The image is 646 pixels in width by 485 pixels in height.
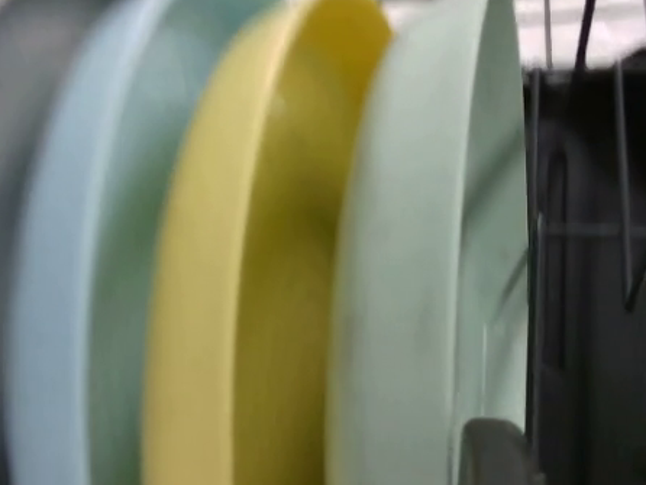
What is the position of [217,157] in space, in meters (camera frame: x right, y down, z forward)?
(-0.016, -0.013, 0.132)

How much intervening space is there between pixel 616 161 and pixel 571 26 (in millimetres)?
83

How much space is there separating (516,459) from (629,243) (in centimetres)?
24.9

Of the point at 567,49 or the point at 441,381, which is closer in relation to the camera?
the point at 441,381

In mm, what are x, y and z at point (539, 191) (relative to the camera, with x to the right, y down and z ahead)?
(85, -20, 349)

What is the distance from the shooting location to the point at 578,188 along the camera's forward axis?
1.140ft

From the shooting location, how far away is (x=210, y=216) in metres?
0.126

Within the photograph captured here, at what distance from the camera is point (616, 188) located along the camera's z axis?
34.4 centimetres

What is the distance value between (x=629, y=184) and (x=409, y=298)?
249 mm

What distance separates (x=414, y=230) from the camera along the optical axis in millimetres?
120

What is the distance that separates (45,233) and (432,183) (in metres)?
0.062

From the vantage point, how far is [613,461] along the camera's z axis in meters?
0.299

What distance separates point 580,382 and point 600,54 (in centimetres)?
15.9

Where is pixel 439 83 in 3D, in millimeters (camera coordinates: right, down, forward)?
(17, -24, 133)

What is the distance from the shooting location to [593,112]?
0.358 meters

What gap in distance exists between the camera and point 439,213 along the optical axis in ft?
0.393

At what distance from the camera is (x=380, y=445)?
4.57 inches

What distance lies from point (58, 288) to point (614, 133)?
27.4cm

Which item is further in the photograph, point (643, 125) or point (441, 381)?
point (643, 125)

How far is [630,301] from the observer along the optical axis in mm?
322
